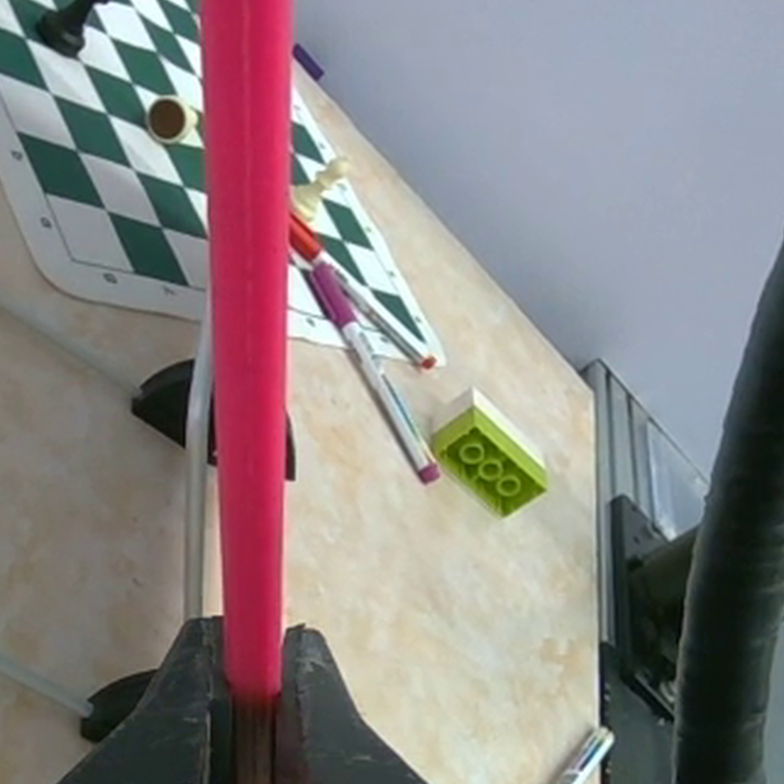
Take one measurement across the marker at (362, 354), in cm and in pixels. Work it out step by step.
Actual span ~ 14.3 cm
Edges: (315, 264), (429, 482)
Apparent span = sqrt((429 - 315)**2 + (482 - 264)**2) = 246 px
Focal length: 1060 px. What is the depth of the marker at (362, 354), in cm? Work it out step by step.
Distance from the camera = focal length * actual span / apparent span = 1060 * 14.3 / 246 = 61.6 cm
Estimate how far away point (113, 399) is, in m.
0.417
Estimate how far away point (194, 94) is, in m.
0.626
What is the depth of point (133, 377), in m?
0.431
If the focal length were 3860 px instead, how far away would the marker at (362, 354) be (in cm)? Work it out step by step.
Distance from the camera = focal length * actual span / apparent span = 3860 * 14.3 / 246 = 224.4 cm
